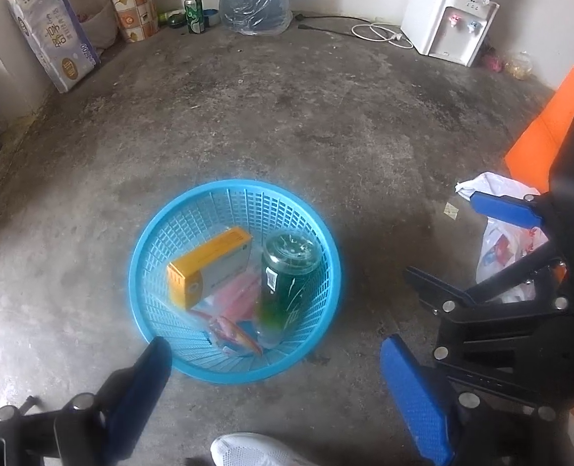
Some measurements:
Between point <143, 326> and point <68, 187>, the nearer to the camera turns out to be point <143, 326>.
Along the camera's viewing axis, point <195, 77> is 83 cm out.
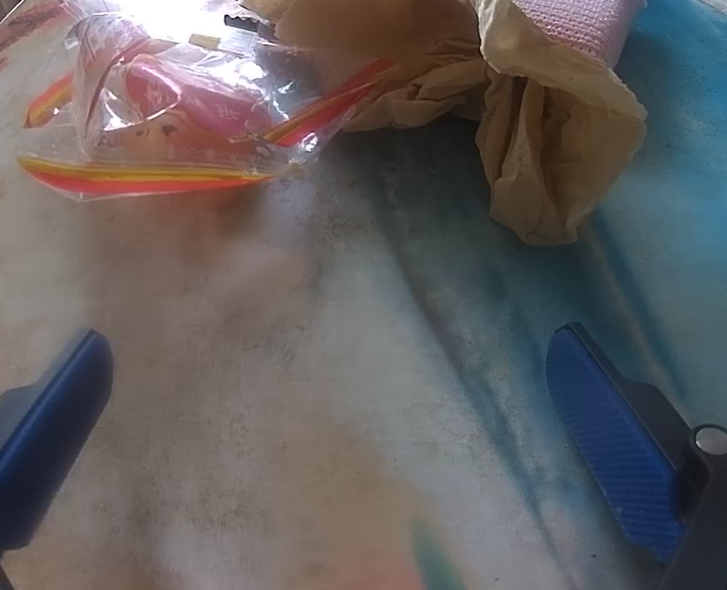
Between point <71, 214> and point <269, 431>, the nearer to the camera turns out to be point <269, 431>.
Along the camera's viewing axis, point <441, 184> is 16 cm out.
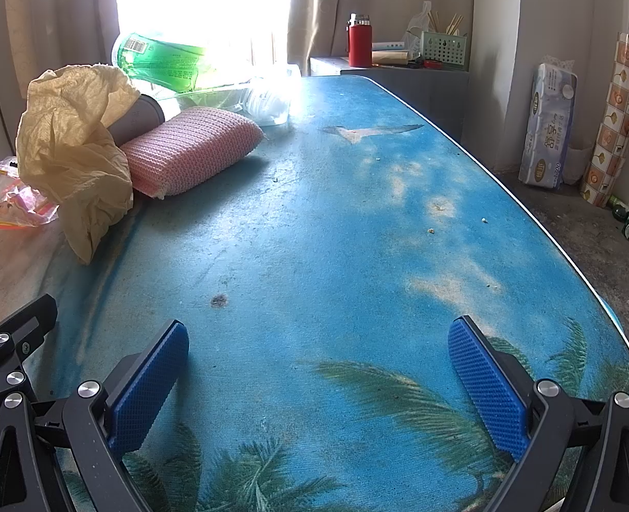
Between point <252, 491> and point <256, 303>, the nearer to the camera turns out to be point <252, 491>.
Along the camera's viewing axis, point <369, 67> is 89 cm out.
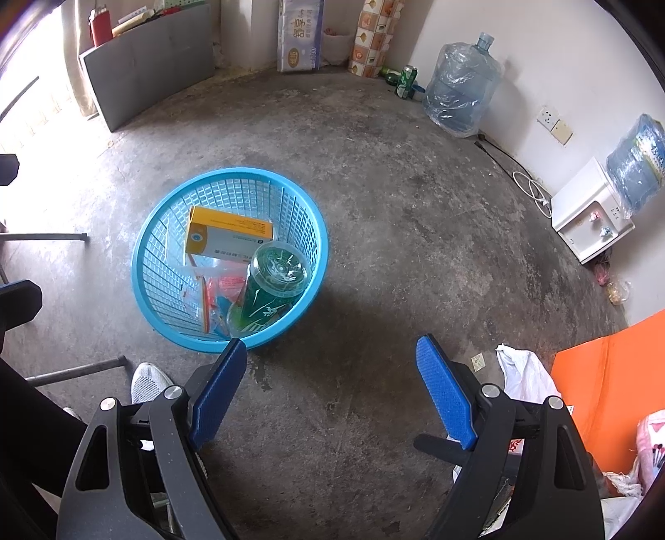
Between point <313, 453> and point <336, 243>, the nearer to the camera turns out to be point <313, 453>.
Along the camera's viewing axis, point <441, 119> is 84 cm out.
